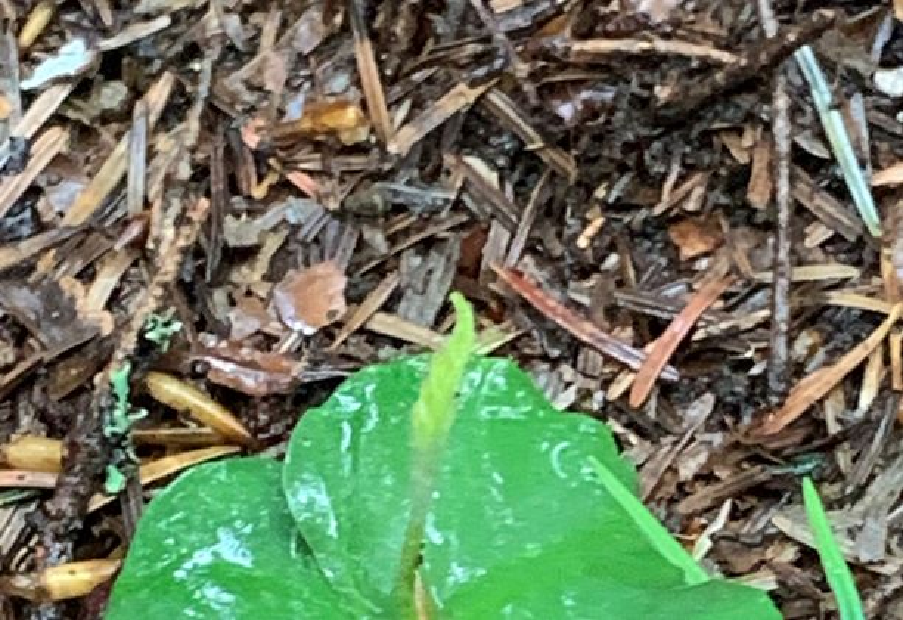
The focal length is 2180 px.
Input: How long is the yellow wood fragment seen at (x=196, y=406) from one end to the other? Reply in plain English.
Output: About 11 mm.
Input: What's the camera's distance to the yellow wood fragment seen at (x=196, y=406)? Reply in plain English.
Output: The yellow wood fragment seen at (x=196, y=406) sits about 183 mm away.
